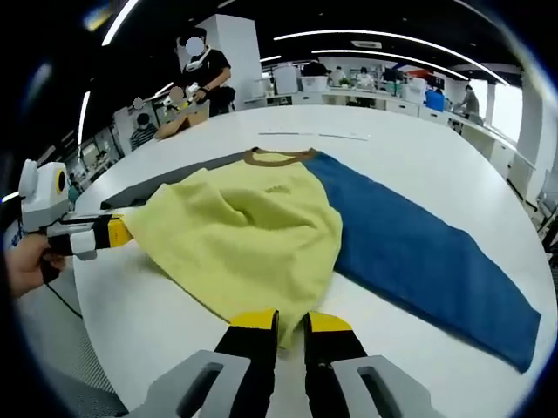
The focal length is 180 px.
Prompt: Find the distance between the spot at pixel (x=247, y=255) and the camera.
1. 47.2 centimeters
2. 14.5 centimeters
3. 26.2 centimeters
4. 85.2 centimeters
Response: 2.

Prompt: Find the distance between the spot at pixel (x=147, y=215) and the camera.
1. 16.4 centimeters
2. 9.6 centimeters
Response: 1.

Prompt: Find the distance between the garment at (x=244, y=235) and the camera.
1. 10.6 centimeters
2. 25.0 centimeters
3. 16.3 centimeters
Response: 3.

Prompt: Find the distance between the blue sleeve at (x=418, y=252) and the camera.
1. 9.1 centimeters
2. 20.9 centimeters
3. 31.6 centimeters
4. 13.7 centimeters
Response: 4.

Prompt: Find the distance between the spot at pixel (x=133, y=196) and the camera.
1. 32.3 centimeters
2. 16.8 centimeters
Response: 1.

